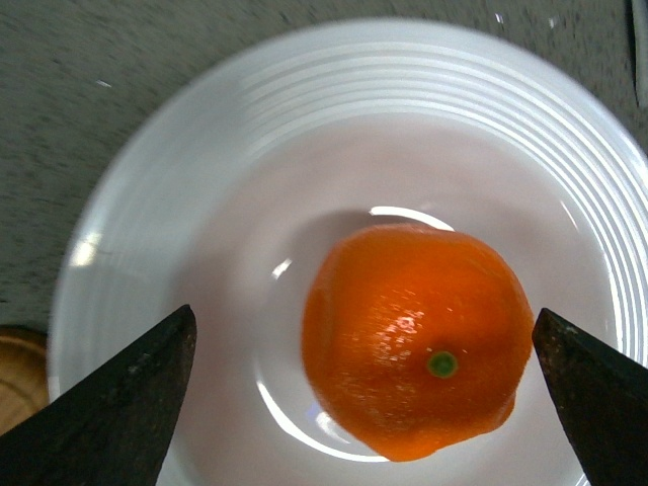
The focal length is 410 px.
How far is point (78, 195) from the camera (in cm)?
15.6
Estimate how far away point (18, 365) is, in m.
0.14
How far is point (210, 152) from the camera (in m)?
0.13
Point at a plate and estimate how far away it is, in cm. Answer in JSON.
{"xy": [331, 131], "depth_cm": 13.9}
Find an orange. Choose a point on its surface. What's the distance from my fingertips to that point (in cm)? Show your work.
Where the fingertips would meet: pixel (364, 322), depth ≈ 10.2 cm
Orange: pixel (419, 318), depth ≈ 10.8 cm
Forward = object depth − fingertip depth = 10.8 − 10.2 = 0.6 cm
Right of the fingertips ≈ 1.5 cm
Down from the fingertips ≈ 0.0 cm
Straight-line distance = √(forward² + right² + down²) = √(0.6² + 1.5² + 0.0²) = 1.6 cm
